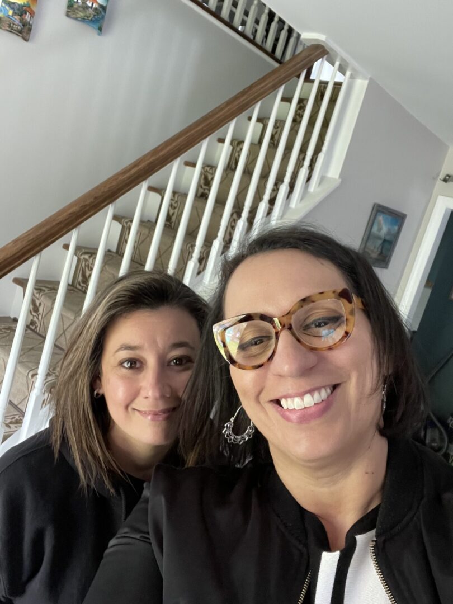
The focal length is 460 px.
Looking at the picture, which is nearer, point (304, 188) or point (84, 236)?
point (304, 188)

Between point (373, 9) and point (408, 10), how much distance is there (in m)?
0.14

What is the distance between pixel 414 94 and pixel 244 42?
1519 mm

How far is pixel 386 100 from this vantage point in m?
2.74

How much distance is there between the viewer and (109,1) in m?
2.84

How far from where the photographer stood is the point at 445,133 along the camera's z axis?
123 inches

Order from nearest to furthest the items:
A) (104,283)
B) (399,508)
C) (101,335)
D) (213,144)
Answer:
1. (399,508)
2. (101,335)
3. (104,283)
4. (213,144)

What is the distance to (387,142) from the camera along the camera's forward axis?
288 centimetres

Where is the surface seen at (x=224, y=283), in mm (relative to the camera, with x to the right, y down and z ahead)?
(-4, -39, 986)

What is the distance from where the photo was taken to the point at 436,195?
3.40 metres

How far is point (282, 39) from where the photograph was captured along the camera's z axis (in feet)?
12.2

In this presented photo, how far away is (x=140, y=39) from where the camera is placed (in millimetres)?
3062

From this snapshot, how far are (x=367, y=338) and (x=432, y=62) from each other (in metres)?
1.81

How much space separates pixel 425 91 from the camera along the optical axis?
97.3 inches

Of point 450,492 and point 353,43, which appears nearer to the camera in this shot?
point 450,492

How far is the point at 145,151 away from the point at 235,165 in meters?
0.66

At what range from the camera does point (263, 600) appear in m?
0.72

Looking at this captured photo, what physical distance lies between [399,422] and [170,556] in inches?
19.9

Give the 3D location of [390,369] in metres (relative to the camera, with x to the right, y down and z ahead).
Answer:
(0.31, 0.13, 0.86)

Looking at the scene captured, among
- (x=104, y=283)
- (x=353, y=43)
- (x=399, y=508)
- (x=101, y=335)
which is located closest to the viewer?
(x=399, y=508)

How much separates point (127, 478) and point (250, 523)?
0.40 meters

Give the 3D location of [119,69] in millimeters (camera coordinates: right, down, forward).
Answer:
(-706, -1535, 3025)

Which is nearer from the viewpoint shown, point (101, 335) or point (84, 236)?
point (101, 335)
